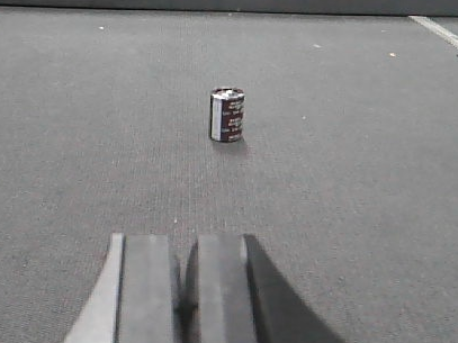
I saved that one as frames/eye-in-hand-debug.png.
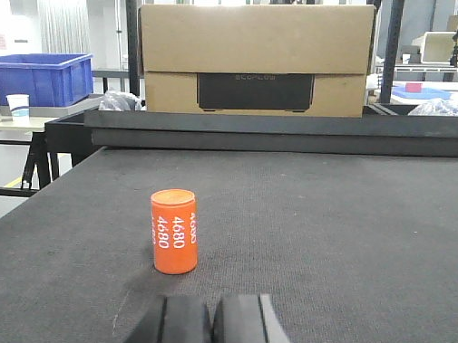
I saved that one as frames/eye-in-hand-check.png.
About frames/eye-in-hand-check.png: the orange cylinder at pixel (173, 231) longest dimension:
0.089 m
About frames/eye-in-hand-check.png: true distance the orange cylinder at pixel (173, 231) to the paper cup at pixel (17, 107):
1.252 m
